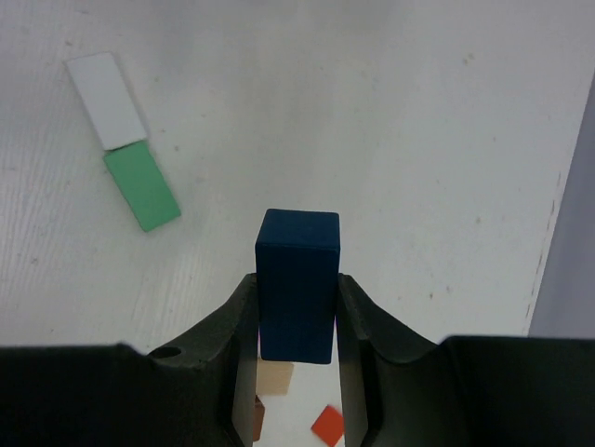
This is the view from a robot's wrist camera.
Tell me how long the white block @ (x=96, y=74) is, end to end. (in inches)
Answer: 2.4 inches
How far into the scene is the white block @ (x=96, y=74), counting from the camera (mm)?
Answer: 246 millimetres
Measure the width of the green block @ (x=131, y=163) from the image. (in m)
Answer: 0.029 metres
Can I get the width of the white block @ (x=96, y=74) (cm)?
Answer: 2.9 centimetres
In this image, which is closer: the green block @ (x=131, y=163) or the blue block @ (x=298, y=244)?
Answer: the blue block
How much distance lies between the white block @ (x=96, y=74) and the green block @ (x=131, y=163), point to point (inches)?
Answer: 2.5 inches
